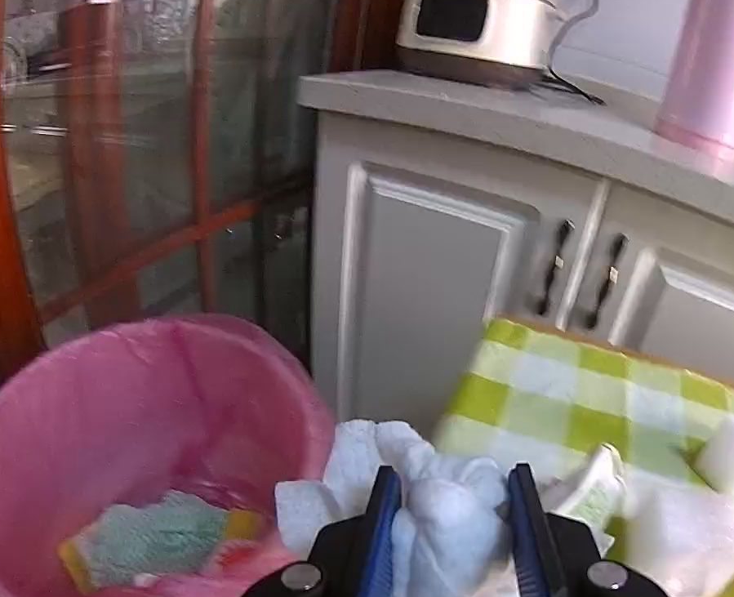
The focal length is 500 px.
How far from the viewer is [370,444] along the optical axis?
14.2 centimetres

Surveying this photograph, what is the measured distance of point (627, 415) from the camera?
390 millimetres

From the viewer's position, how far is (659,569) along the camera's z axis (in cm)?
21.7

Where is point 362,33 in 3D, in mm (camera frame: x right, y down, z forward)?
(-28, -508, 874)

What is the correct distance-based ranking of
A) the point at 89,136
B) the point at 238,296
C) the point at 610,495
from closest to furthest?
1. the point at 610,495
2. the point at 89,136
3. the point at 238,296

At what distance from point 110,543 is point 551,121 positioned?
576 mm

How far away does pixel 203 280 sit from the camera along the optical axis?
77.4 cm

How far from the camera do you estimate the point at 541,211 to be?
548mm

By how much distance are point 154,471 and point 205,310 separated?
0.431 metres

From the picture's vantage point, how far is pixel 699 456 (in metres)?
0.330

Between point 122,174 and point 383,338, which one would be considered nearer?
point 122,174

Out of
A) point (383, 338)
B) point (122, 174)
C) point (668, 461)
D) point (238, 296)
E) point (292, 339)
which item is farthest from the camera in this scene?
point (292, 339)

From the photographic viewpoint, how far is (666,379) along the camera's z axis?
43.4cm

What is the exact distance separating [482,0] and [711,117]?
363 mm

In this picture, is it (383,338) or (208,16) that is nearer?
(208,16)

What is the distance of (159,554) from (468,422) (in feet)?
0.862

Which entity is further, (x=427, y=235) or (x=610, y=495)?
(x=427, y=235)

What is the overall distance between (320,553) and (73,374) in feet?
1.041

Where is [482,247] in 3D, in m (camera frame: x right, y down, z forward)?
(0.140, -0.065, 0.606)

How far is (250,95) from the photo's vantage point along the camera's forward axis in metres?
0.740

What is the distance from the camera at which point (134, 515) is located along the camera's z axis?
0.347m

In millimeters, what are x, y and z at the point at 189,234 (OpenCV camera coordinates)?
(-264, -97, 712)

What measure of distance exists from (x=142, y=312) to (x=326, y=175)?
0.327m
